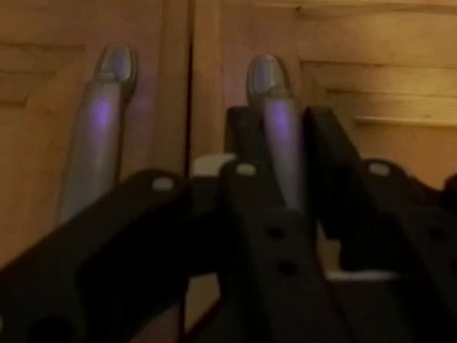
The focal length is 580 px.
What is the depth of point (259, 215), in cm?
10.3
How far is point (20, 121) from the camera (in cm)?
20.4
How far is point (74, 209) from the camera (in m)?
0.150
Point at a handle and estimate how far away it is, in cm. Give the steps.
Location: (95, 148)
Opposite edges: (74, 129), (120, 139)
Size in the image = sqrt((120 - 74)^2 + (139 - 129)^2) = 47 px
Actual size ≈ 1.4 cm
Depth = focal length * actual size / size in the image = 580 * 1.4 / 47 = 17.3 cm
